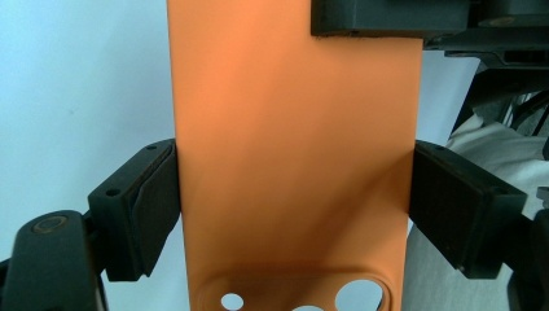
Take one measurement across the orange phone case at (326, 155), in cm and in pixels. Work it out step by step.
Actual size ≈ 7.1 cm
Edge pixels: (178, 155), (412, 155)
Size in the image = 412 - 178 = 234 px
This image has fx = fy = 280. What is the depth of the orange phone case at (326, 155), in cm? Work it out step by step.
Distance from the camera = focal length × actual size / size in the image = 280 × 7.1 / 234 = 8.5 cm
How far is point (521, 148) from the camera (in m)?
0.309
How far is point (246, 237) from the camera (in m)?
0.088
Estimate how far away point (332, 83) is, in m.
0.080
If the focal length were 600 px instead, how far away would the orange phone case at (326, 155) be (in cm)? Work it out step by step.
Distance from the camera = focal length × actual size / size in the image = 600 × 7.1 / 234 = 18.2 cm
